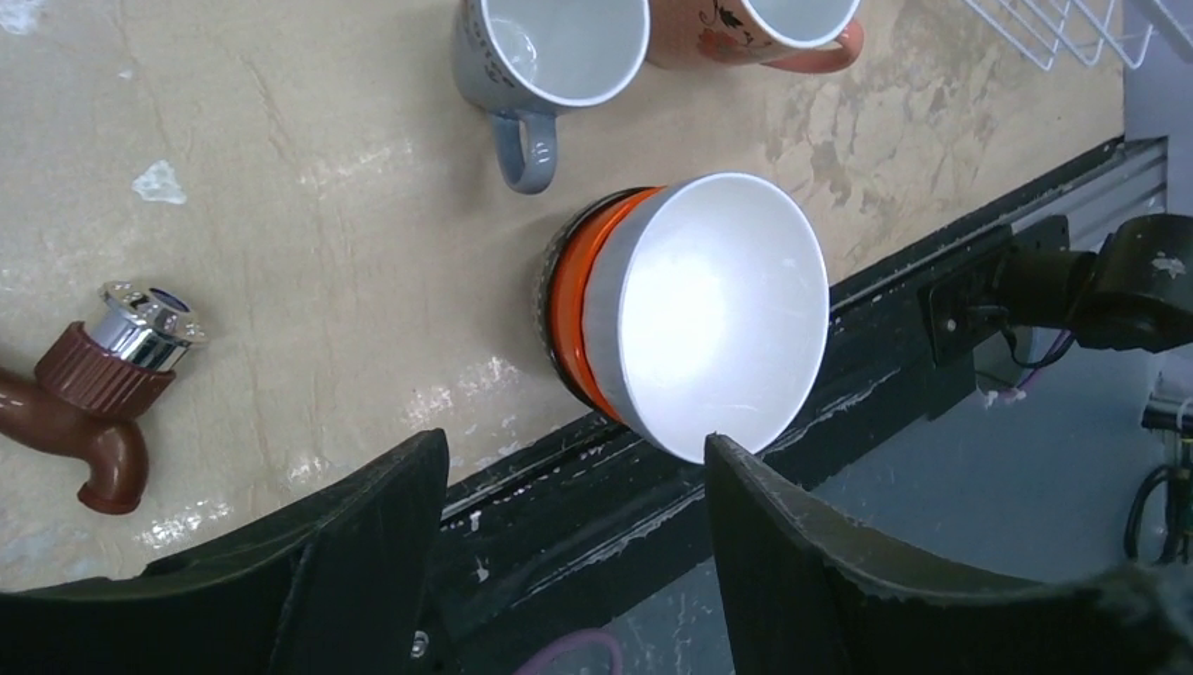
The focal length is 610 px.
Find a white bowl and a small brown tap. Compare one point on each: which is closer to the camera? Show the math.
White bowl: pixel (706, 291), depth ≈ 26.4 cm
Small brown tap: pixel (106, 369), depth ≈ 21.6 cm
Depths: 21.6 < 26.4
Closer: small brown tap
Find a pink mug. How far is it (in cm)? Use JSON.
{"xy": [709, 34], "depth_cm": 27.0}
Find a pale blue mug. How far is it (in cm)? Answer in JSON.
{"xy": [549, 55], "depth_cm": 28.3}
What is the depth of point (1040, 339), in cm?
55.2
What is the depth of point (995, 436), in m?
0.550
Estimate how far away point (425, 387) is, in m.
0.306
